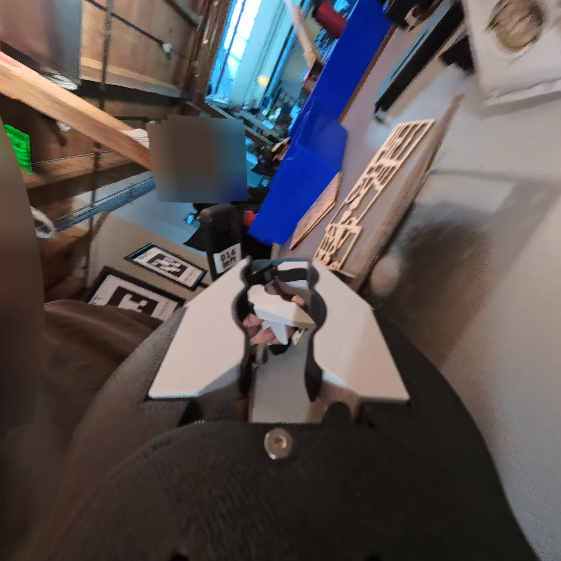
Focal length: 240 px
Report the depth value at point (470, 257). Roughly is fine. Approximately 14 cm.
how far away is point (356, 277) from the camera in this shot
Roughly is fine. Approximately 20 cm.
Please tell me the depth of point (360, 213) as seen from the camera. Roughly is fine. Approximately 22 cm.
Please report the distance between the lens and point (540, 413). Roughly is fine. Approximately 9 cm.
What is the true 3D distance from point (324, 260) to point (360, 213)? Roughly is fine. Approximately 10 cm.
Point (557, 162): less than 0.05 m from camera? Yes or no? No.
